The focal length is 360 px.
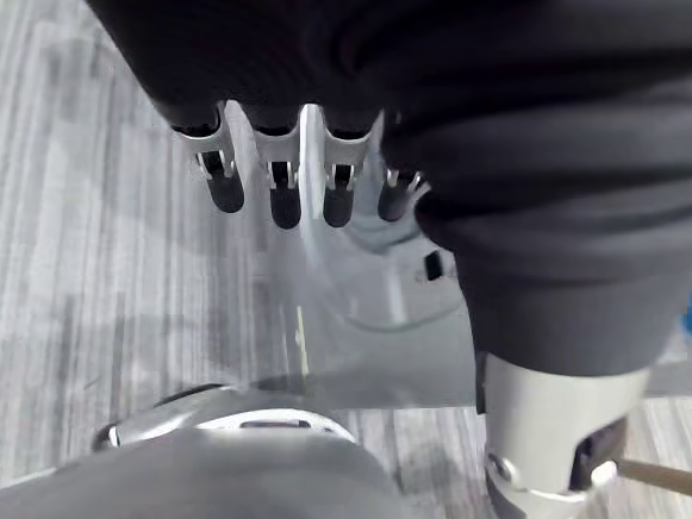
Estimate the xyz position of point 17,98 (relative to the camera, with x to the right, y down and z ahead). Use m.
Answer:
(-0.550, -0.270, 0.619)

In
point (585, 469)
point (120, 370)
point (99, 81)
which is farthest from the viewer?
point (99, 81)

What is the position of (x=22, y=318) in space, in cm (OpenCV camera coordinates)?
(-44.9, 8.2, 50.9)

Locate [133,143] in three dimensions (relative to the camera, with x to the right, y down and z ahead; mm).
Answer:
(-372, -203, 649)

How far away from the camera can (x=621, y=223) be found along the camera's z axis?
50mm

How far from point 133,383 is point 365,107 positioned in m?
0.576

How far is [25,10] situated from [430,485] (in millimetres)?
1116

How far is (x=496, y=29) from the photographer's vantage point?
40mm

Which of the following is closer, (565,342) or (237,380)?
(565,342)

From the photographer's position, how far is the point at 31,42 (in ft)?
2.175

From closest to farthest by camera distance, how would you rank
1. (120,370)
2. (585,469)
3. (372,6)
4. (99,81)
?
1. (372,6)
2. (585,469)
3. (120,370)
4. (99,81)

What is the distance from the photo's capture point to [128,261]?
57.5cm

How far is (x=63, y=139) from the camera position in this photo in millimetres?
617

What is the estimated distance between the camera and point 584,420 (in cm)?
6.8

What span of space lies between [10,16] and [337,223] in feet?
2.935

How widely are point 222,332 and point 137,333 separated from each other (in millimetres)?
118

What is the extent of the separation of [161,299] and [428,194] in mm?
589

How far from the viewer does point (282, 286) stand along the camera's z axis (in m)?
0.632

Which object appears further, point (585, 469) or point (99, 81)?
point (99, 81)

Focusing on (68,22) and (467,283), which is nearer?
(467,283)

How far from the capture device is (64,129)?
623 mm

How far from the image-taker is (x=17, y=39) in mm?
657

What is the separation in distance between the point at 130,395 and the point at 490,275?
0.588m
